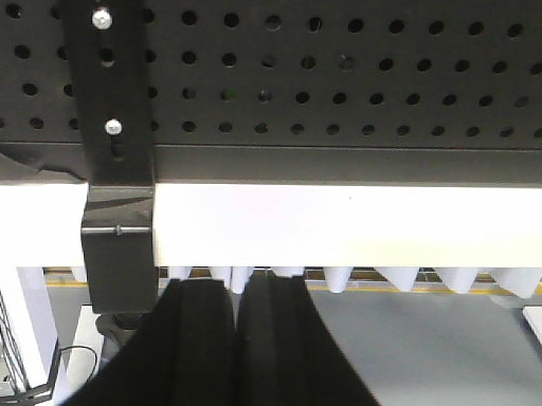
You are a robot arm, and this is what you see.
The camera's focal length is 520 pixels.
How much distance separates the camera from point 199,30? Reply in plain English.
Answer: About 20.2 centimeters from the camera.
Where along the depth axis is point 319,284, counting from the camera? Reply in plain English.
Answer: 134.0 centimeters from the camera.
What distance is point 332,288 from the camera at? Reply in plain English.
Answer: 130.3 centimeters.
What's the as-the-crow-flies distance from point 319,284 to point 2,243? Reply in plain English.
Answer: Roughly 115.1 centimeters.
What distance is point 446,69 from the camera at? Reply in plain English.
Answer: 22.6 centimeters, roughly.
Which of these is closer to the viewer: point 23,40 or point 484,150? Reply in plain English.
Answer: Point 23,40 is closer to the camera.
Looking at this photo, what's the depth of point 2,243? Reply in plain English.
Answer: Maybe 23.0 centimeters.
How far is point 446,69 to point 23,40? Reply in plain English.
Answer: About 17.4 centimeters.
